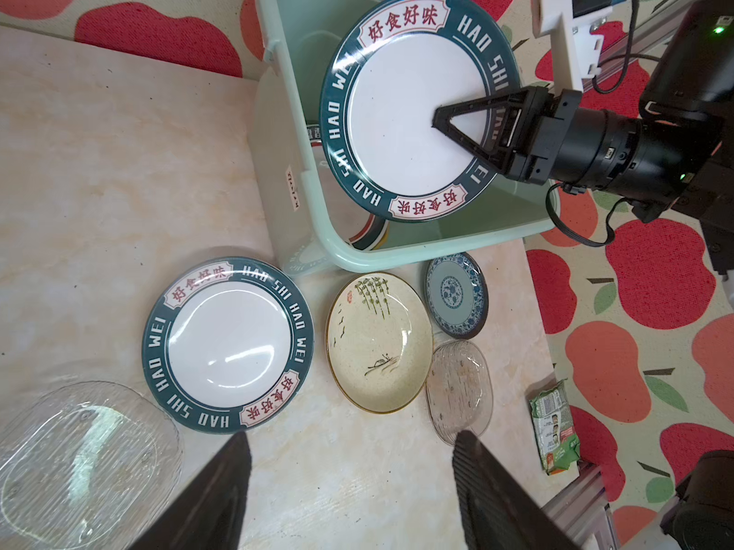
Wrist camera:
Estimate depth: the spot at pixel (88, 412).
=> Around 27.8cm.
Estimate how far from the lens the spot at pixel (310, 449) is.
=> Around 38.0cm.
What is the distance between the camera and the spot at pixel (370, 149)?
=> Around 29.2cm.
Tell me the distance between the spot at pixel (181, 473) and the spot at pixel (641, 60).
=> Around 90.0cm.
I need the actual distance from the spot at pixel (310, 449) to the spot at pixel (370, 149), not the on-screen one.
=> Around 33.4cm.
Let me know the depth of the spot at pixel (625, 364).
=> Around 62.8cm.
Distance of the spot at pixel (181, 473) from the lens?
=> Around 30.9cm.
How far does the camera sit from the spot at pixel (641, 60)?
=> Around 55.8cm.
